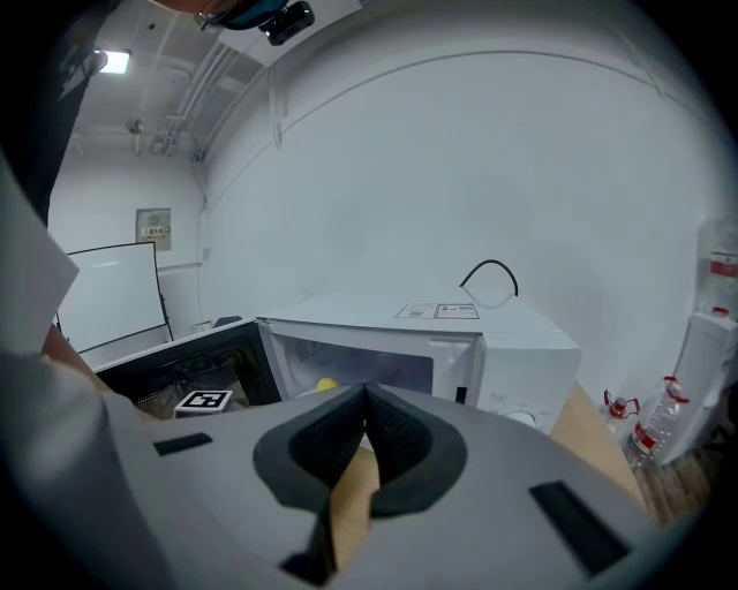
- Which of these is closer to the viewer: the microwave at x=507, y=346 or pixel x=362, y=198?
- the microwave at x=507, y=346
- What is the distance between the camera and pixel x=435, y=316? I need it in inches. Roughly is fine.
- 7 in
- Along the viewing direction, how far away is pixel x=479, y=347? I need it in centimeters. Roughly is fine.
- 12 cm
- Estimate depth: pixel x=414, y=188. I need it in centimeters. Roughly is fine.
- 60 cm
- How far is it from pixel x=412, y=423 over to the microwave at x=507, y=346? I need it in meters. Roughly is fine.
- 0.09 m
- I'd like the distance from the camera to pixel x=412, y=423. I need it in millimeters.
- 66 mm
